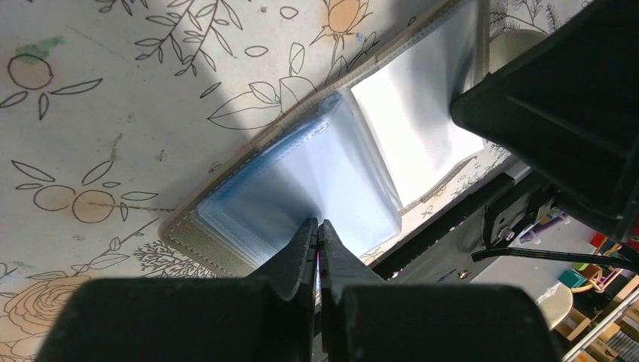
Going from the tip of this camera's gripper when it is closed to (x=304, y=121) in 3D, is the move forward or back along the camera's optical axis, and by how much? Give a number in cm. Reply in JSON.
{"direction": "back", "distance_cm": 2.9}

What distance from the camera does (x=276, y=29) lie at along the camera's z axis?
0.101 m

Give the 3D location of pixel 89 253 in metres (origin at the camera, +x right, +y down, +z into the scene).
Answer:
(-0.079, 0.023, 0.109)

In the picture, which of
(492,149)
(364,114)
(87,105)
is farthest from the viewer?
(492,149)

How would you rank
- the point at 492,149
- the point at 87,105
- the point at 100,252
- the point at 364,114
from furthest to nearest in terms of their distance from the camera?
the point at 492,149
the point at 364,114
the point at 100,252
the point at 87,105

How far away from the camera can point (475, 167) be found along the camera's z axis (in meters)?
0.217

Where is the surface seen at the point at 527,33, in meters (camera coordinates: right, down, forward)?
(0.106, -0.077, 0.164)

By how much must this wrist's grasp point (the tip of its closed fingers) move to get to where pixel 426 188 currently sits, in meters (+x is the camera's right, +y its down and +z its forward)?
(0.064, -0.016, 0.040)

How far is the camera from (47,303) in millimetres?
111

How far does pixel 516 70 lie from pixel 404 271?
165 millimetres

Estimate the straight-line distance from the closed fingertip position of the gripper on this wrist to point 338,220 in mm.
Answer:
12

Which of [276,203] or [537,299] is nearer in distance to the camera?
[276,203]

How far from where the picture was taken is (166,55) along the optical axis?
9.0cm

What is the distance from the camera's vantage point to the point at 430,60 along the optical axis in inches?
5.41

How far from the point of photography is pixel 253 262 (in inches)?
5.54

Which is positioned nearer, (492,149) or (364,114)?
(364,114)

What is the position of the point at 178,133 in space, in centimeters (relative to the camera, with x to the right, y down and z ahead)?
(-4.6, -1.6, 10.3)

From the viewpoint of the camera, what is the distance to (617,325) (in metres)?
2.997

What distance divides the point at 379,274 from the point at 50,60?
21.2 centimetres

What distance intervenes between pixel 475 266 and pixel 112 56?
1.079 ft

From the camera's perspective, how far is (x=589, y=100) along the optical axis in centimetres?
10.7

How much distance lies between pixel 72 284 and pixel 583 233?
64.6 cm

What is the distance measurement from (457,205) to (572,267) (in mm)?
564

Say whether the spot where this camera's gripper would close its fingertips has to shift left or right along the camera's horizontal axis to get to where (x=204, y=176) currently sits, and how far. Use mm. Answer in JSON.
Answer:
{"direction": "left", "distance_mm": 40}

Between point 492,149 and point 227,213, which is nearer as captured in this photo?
point 227,213

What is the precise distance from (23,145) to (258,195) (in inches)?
2.69

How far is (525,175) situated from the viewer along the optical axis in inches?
10.53
